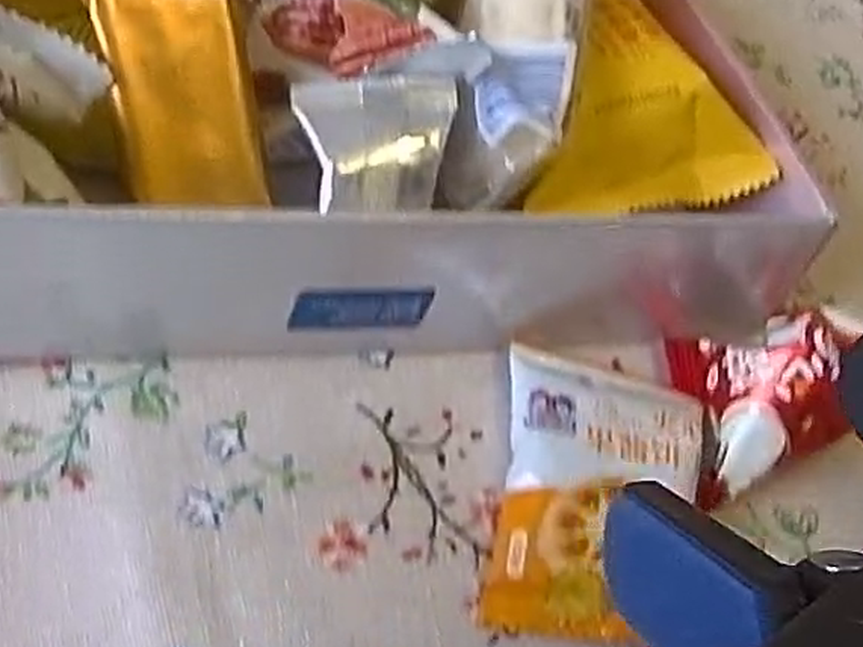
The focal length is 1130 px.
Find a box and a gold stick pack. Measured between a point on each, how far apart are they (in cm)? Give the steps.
Box: at (112, 278), depth ~ 22.8 cm
Gold stick pack: at (182, 58), depth ~ 26.1 cm
Difference in the image plane ~ 5.1 cm
Depth difference = 26.1 - 22.8 = 3.3 cm
Total distance = sqrt(difference in the image plane**2 + depth difference**2) = sqrt(5.1**2 + 3.3**2) = 6.1 cm
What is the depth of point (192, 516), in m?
0.23
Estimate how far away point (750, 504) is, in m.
0.25
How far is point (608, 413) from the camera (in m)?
0.25
